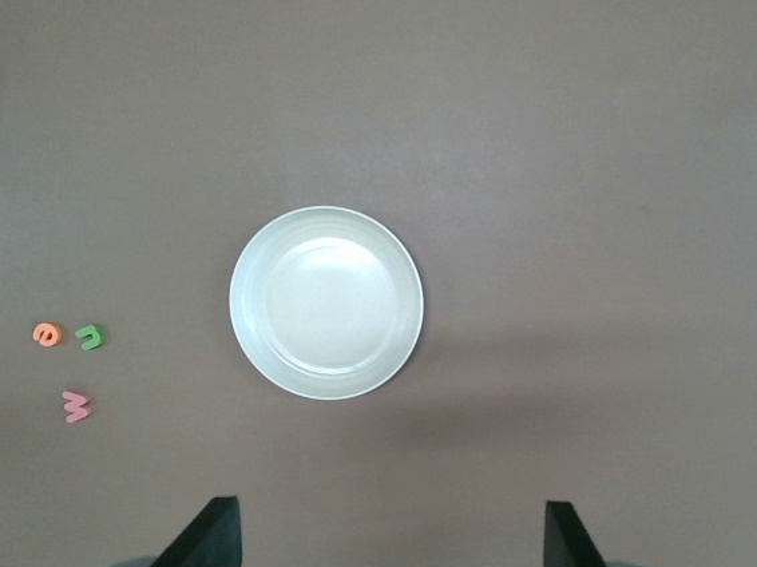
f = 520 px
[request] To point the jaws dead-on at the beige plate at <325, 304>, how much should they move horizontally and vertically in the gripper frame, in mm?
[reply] Left: 97 mm and up: 35 mm
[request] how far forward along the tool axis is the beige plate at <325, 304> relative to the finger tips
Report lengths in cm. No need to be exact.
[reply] 39 cm
